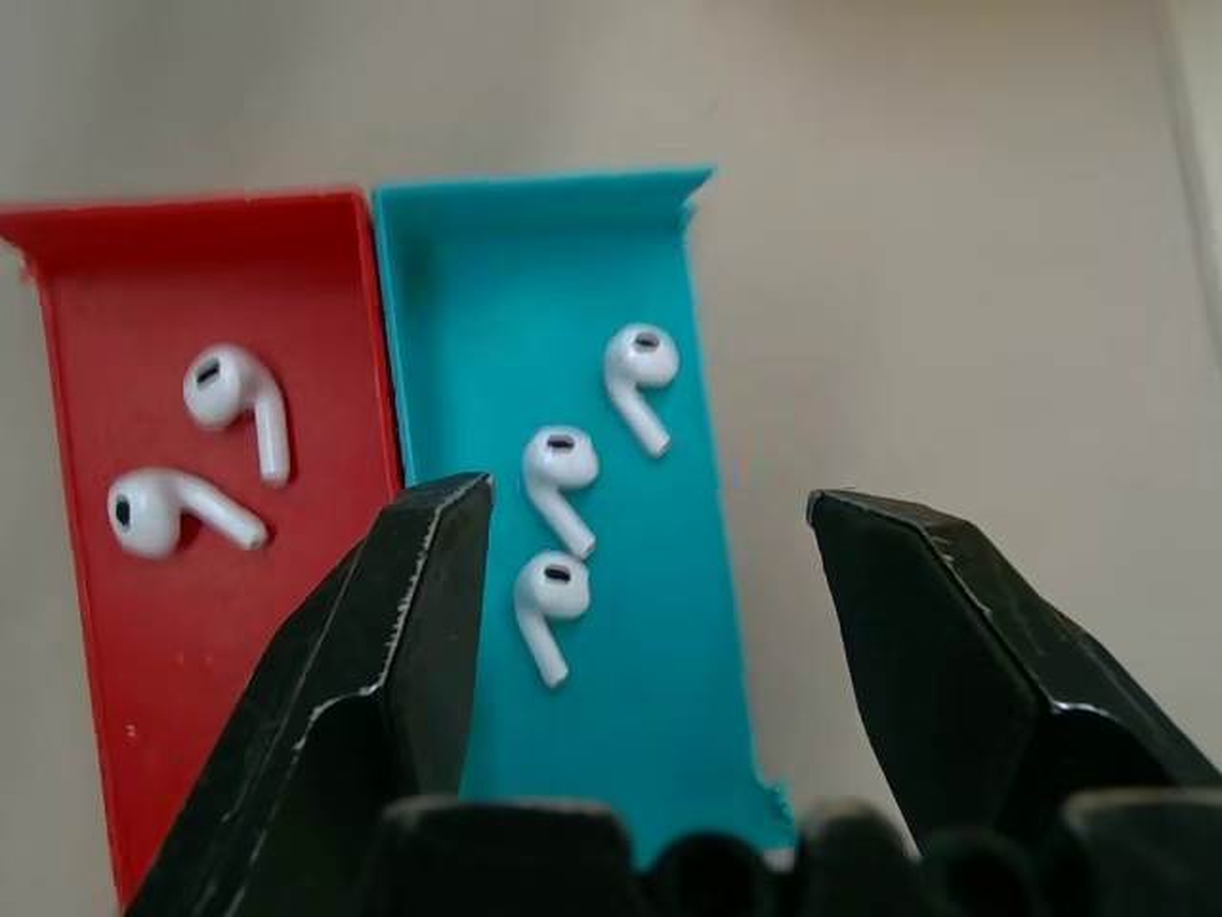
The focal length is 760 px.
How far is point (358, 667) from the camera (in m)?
0.06
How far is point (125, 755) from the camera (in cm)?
15.8
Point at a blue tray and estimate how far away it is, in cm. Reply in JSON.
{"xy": [510, 277], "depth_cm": 17.3}
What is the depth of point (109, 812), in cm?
15.9
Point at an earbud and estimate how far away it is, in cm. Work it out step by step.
Pixel: (226, 383)
Opposite edges: (194, 361), (287, 443)
Span in the image = sqrt((287 - 194)^2 + (443 - 361)^2) = 124 px
Real span ≈ 2.5 cm
Distance from the camera = focal length * real span / span in the image = 760 * 2.5 / 124 = 15.3 cm
